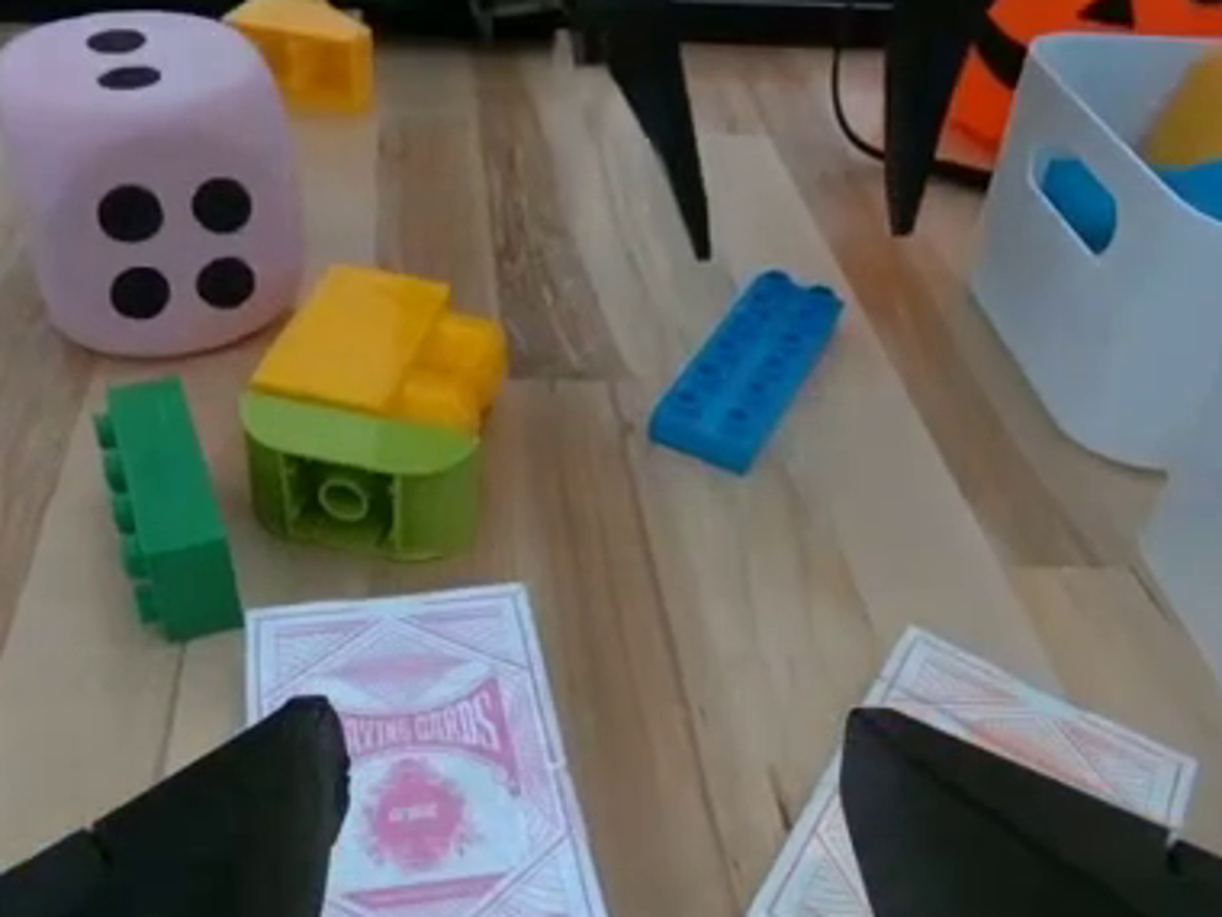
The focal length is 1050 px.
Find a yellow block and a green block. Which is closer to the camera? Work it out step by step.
Yellow block: at (377, 352), depth ≈ 28.9 cm
Green block: at (155, 471), depth ≈ 25.2 cm
Comparison: 25.2 < 28.9
Closer: green block
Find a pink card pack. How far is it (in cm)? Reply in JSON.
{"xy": [464, 896], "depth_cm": 19.6}
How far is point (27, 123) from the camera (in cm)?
28.4
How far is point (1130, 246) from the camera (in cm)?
28.6
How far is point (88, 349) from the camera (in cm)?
33.5
